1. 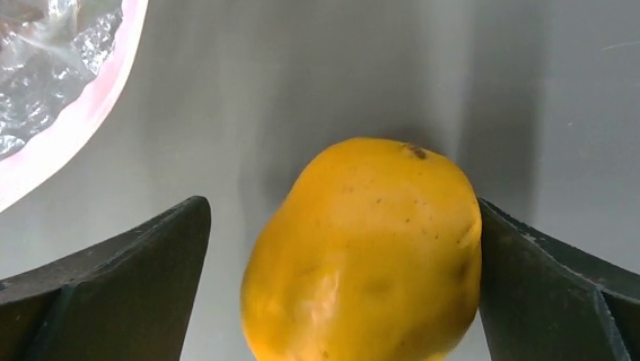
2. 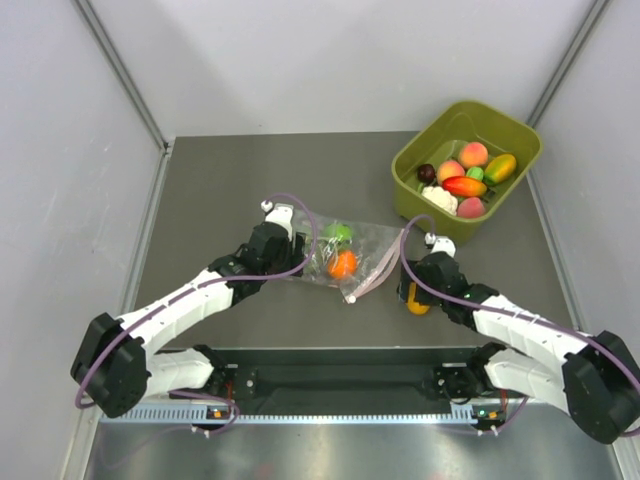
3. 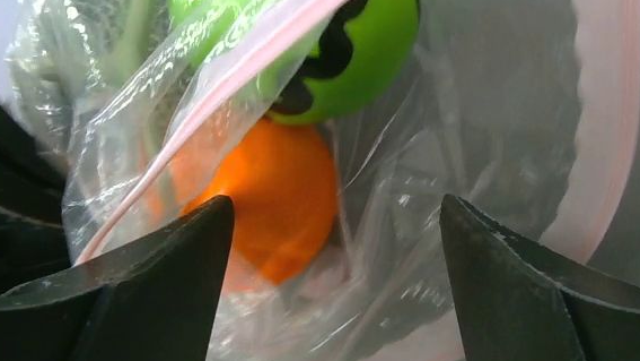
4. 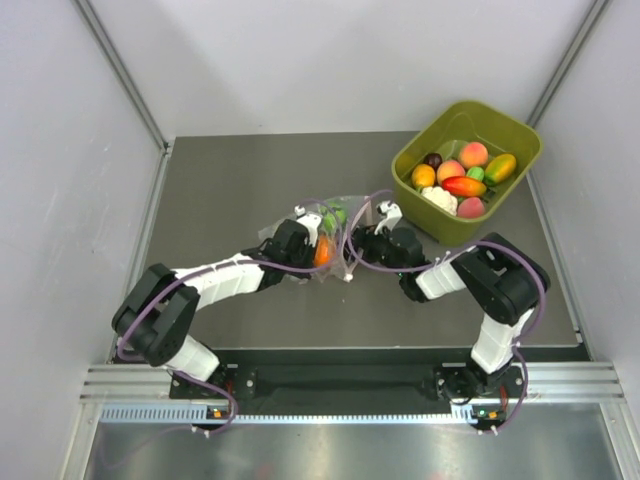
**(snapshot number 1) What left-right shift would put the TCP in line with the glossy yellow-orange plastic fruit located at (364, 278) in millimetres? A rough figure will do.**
right 8 mm

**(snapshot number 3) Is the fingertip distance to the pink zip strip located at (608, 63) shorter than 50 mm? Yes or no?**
no

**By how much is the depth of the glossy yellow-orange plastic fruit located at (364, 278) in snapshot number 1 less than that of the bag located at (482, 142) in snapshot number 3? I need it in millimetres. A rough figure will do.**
79 mm

